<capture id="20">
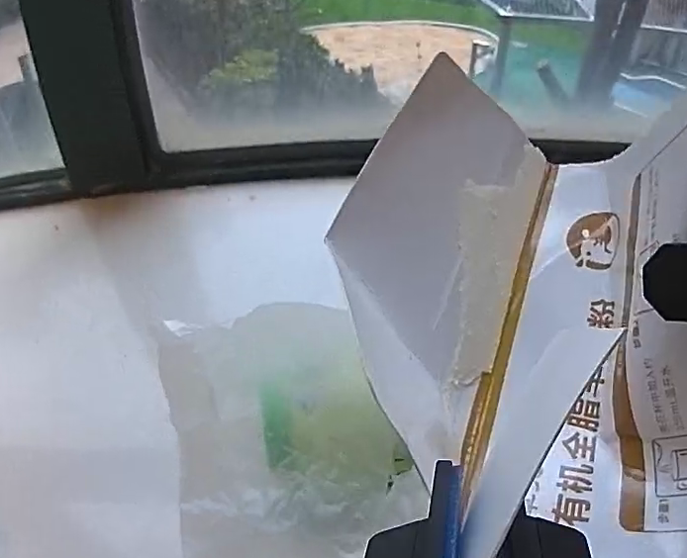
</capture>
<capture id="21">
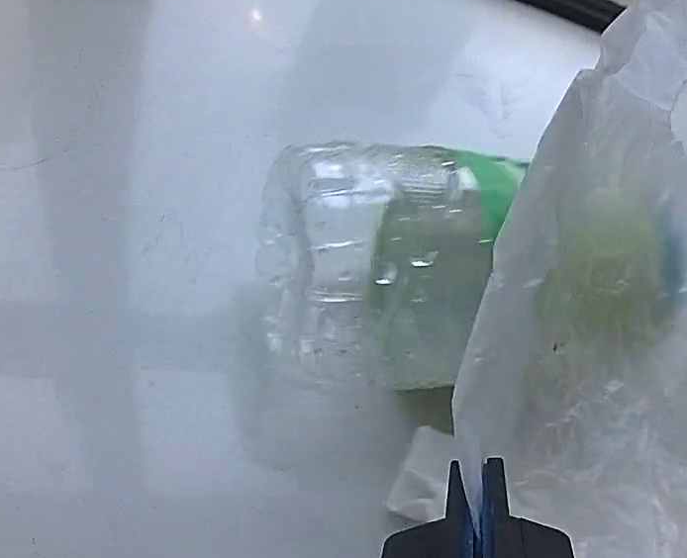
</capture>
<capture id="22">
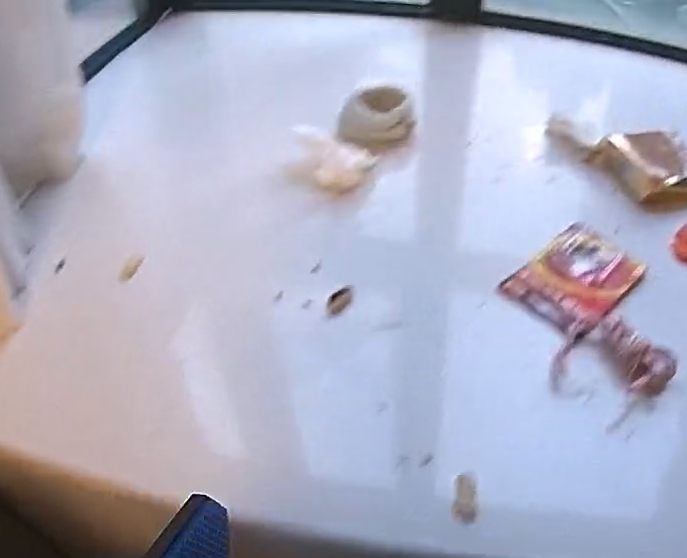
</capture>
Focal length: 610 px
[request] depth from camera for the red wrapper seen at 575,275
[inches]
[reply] approx. 18.9 in
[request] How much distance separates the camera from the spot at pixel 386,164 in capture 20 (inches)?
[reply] approx. 7.0 in
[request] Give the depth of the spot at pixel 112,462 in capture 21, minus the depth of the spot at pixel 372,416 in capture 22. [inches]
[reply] -10.3 in
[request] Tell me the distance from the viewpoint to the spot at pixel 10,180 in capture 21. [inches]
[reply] approx. 6.8 in
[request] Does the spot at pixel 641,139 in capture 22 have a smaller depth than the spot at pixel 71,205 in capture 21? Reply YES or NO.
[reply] NO
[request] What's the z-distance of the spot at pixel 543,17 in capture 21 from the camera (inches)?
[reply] approx. 13.5 in
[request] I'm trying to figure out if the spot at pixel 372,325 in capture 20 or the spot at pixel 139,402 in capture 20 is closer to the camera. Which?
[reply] the spot at pixel 372,325 in capture 20
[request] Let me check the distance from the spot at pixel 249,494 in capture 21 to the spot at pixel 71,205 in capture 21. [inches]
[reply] approx. 4.0 in
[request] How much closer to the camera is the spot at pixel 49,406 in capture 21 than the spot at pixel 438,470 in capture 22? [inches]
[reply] 8.9 in
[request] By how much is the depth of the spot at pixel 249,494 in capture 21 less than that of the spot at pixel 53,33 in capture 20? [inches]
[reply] 8.8 in
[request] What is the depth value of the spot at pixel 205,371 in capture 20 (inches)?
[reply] approx. 10.3 in
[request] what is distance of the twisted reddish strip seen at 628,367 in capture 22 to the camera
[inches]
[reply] approx. 16.0 in
